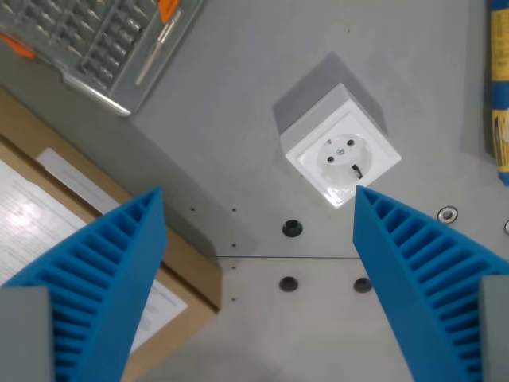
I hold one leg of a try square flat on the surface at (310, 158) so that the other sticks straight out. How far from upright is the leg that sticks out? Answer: about 14°
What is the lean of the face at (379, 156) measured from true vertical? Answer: about 75°
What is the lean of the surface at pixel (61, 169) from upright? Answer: about 2°
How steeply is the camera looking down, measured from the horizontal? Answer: about 64°
